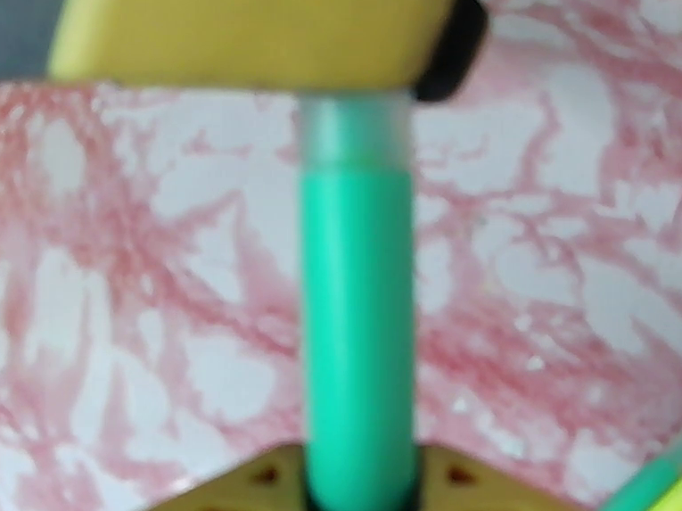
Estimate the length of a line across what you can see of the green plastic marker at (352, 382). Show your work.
Real size ~ 1.3 cm
Edges: (309, 383), (413, 381)
Size in pixels = sqrt((413 - 309)**2 + (383 - 381)**2) = 104 px
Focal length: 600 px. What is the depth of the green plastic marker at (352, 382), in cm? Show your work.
Depth = focal length * real size / size in pixels = 600 * 1.3 / 104 = 7.5 cm
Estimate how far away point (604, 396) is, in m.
0.223
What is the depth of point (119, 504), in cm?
26.0
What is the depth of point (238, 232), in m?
0.317
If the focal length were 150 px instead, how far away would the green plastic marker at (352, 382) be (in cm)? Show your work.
Depth = focal length * real size / size in pixels = 150 * 1.3 / 104 = 1.9 cm
